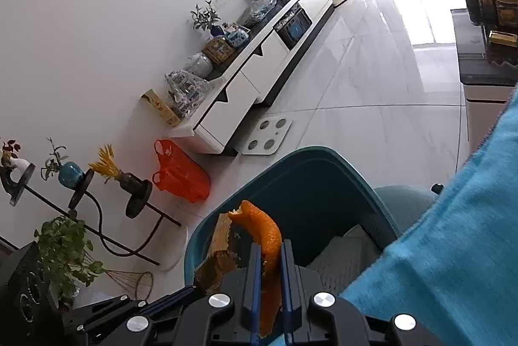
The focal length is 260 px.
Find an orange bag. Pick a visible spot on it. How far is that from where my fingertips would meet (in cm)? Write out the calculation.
Where the fingertips would meet: at (270, 259), depth ≈ 12.9 cm
Orange bag: at (179, 176), depth ≈ 146.5 cm
Ahead = object depth - fingertip depth = 146.5 - 12.9 = 133.6 cm
Right of the fingertips ≈ -51.7 cm
Down from the fingertips ≈ -9.3 cm
Straight-line distance = sqrt(ahead^2 + right^2 + down^2) = sqrt(133.6^2 + (-51.7)^2 + (-9.3)^2) = 143.6 cm
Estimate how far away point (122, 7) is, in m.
1.229
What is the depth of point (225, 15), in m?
1.765
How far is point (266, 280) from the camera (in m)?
0.111
